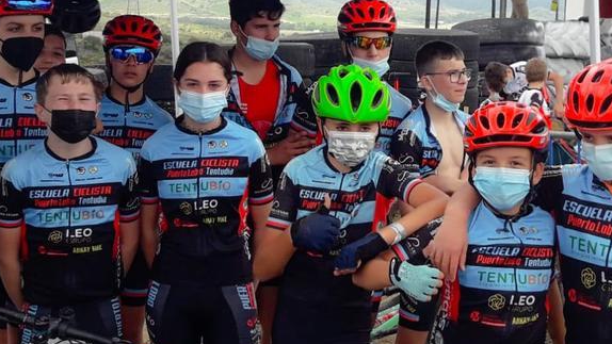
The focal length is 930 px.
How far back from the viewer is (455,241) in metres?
3.48

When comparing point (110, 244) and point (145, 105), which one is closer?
point (110, 244)

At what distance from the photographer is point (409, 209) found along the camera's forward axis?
4.11 meters

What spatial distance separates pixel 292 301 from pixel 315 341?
0.67ft

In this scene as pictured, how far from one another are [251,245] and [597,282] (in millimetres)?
2007

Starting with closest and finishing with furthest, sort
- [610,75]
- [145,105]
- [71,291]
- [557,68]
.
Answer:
1. [610,75]
2. [71,291]
3. [145,105]
4. [557,68]

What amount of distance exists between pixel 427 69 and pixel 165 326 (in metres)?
2.11

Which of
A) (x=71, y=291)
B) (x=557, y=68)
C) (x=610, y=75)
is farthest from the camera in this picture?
(x=557, y=68)

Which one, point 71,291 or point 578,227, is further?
point 71,291

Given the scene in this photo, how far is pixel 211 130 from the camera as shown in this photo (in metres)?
4.46

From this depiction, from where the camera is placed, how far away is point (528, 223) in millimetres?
3560

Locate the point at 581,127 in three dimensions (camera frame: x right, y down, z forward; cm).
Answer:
(104, -17, 344)

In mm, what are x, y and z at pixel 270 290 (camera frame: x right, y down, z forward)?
(-191, 640, 5017)

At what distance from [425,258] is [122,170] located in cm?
148

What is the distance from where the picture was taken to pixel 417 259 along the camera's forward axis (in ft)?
12.1

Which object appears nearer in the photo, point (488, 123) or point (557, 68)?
point (488, 123)

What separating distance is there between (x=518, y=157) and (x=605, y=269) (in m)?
0.54

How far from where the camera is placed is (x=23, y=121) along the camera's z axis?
15.5 feet

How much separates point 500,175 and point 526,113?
0.27 metres

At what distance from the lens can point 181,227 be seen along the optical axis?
437 cm

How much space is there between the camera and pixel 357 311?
4152mm

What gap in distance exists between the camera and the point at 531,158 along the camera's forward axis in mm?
3504

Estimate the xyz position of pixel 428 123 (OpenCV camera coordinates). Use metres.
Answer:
(0.70, -0.28, 5.34)
